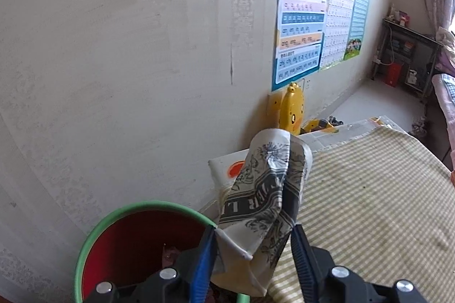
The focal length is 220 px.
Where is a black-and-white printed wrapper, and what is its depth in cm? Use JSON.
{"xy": [257, 221], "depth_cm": 10.2}
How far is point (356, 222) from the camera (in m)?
0.320
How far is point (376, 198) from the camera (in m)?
0.355
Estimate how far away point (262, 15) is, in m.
0.504
